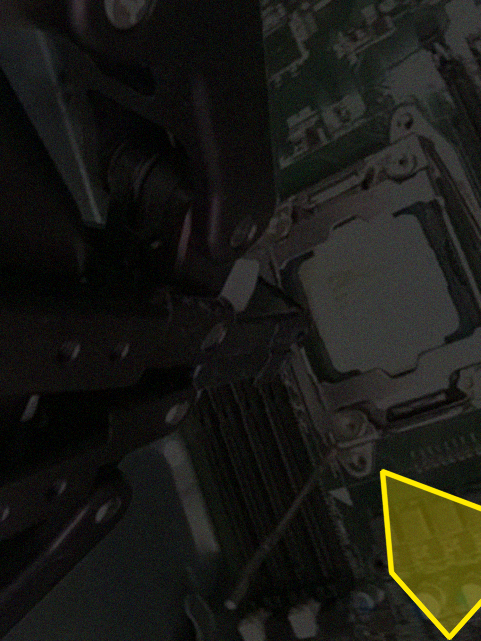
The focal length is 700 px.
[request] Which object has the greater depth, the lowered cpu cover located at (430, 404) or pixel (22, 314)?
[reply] the lowered cpu cover located at (430, 404)
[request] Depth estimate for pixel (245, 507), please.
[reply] 25.1cm
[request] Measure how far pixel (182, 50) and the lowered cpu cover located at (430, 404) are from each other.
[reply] 15.9cm
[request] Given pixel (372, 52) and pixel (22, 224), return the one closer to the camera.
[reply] pixel (22, 224)
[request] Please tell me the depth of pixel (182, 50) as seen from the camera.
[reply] 7.7cm
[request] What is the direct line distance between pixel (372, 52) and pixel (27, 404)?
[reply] 17.5cm
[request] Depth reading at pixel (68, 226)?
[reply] 8.1cm
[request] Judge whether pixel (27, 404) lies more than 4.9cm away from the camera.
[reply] yes
